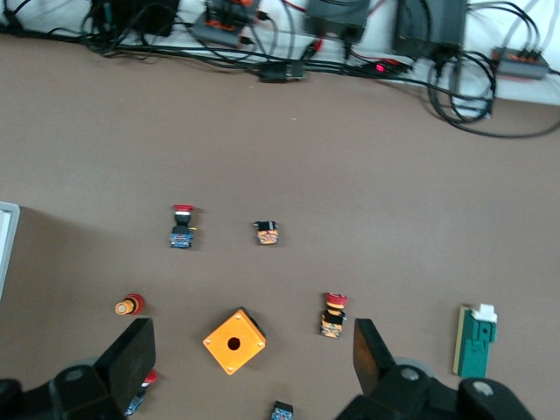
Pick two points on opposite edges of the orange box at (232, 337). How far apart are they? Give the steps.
Physical span ≈ 7.3 cm
Opposite edges: (222, 324), (250, 359)
Span in pixels = √((250 - 222)² + (359 - 324)²) = 45 px
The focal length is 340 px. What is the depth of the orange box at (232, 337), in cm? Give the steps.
Depth = focal length · physical span / span in pixels = 340 · 7.3 / 45 = 55.2 cm
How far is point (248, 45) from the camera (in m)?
0.663
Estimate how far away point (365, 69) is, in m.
0.657
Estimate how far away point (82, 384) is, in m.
0.101
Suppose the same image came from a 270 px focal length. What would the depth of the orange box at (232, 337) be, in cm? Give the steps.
Depth = focal length · physical span / span in pixels = 270 · 7.3 / 45 = 43.8 cm
